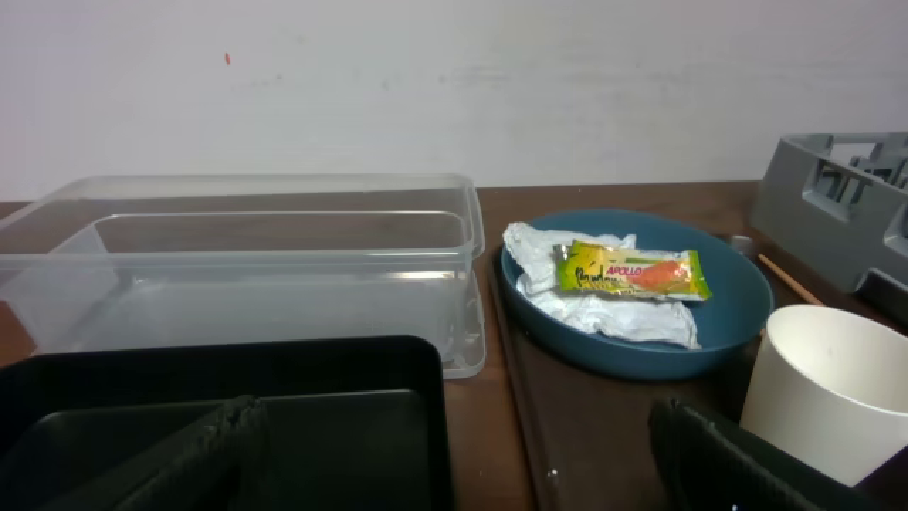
Operator: How far is the dark blue plate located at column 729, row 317 from my fingertips?
Robot: 32.7 cm
Operator: How far in front of the end effector tip, along its axis, is the black tray located at column 351, row 396?
Robot: 16.5 cm
Operator: If the end effector travels 20 cm straight along where it's pointed, does it stop short of the white tissue located at column 632, row 320? Yes or no?
Robot: yes
Operator: How far apart are the jaw tips and the cup?
Robot: 20.4 cm
Operator: what's the side-to-side gap from the fingers to the white tissue located at column 632, row 320
Robot: 13.9 cm to the right
